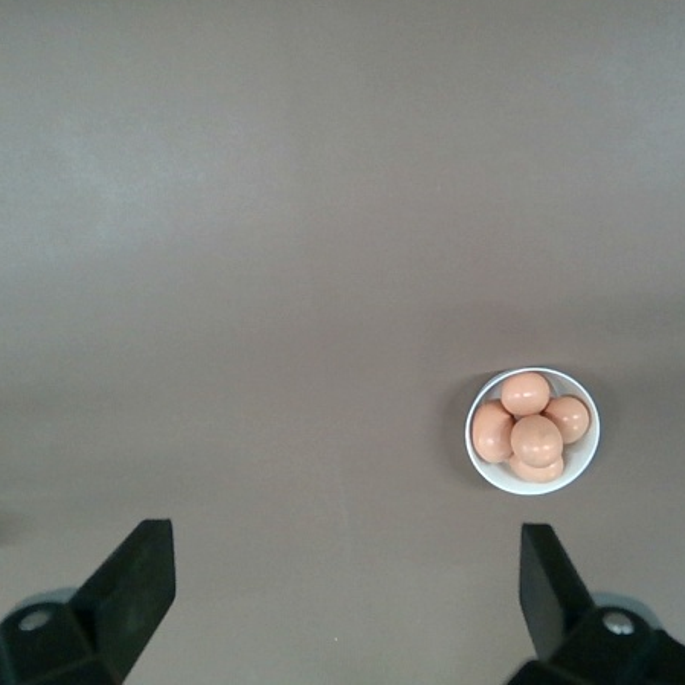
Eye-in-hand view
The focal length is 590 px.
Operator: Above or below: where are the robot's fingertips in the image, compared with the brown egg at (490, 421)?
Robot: The robot's fingertips appear below the brown egg at (490, 421) in the image.
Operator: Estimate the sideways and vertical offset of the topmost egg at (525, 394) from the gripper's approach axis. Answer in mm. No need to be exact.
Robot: The alignment correction needed for the topmost egg at (525, 394) in the end effector's frame is 131 millimetres to the right and 44 millimetres down.
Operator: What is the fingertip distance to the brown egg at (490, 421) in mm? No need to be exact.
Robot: The fingertips are 376 millimetres from the brown egg at (490, 421).
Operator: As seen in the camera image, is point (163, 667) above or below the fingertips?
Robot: In the camera image, point (163, 667) is below the fingertips.
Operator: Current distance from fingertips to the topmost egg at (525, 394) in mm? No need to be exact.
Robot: Estimated at 370 millimetres.
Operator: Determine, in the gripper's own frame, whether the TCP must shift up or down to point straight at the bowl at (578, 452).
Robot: To aim directly at the bowl at (578, 452), the end effector must shift, in its own frame, down.
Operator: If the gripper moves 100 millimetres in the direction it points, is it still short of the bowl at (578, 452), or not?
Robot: Yes
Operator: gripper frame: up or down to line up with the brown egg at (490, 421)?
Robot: For pointing at the brown egg at (490, 421), the required vertical shift in the end effector's frame is down.
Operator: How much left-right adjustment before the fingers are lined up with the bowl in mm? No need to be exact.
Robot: 184 millimetres to the right.
